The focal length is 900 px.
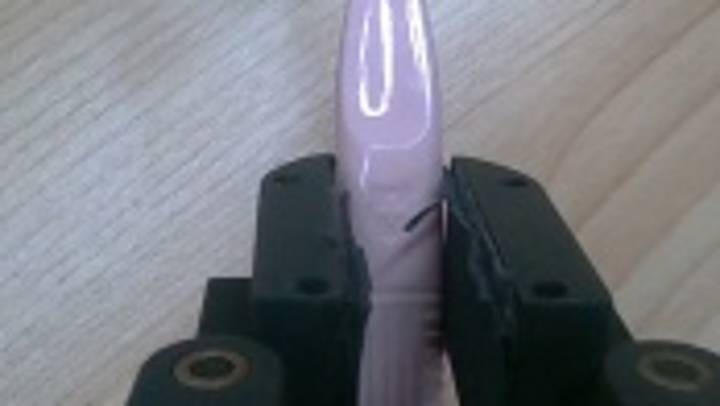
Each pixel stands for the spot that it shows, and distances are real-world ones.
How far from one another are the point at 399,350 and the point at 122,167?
63mm

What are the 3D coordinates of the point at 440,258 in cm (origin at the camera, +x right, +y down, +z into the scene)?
(0.9, 0.6, 10.3)

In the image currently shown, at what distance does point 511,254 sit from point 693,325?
0.07 metres

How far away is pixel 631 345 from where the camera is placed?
8.1 cm

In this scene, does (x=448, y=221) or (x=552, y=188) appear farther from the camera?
(x=552, y=188)

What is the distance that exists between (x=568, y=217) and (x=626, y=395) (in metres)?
0.08

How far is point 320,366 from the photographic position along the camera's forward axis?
0.267 feet

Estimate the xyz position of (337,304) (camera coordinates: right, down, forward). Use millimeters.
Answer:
(-2, 9, 81)

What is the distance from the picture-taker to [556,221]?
9.5 cm

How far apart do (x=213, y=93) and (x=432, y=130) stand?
0.06 meters

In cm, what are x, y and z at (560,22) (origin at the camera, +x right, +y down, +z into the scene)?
(3.4, -3.0, 15.6)

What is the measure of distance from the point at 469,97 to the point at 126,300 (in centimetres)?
6.5

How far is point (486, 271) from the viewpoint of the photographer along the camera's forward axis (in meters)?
0.09

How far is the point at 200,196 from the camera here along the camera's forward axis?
0.14 m

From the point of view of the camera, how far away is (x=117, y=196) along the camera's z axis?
0.463ft

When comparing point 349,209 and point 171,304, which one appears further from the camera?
point 171,304

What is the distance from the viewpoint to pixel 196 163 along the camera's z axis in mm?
144

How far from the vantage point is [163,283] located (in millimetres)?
140

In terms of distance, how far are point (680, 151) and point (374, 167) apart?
7.6cm

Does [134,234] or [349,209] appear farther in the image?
[134,234]

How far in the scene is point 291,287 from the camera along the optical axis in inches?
3.24
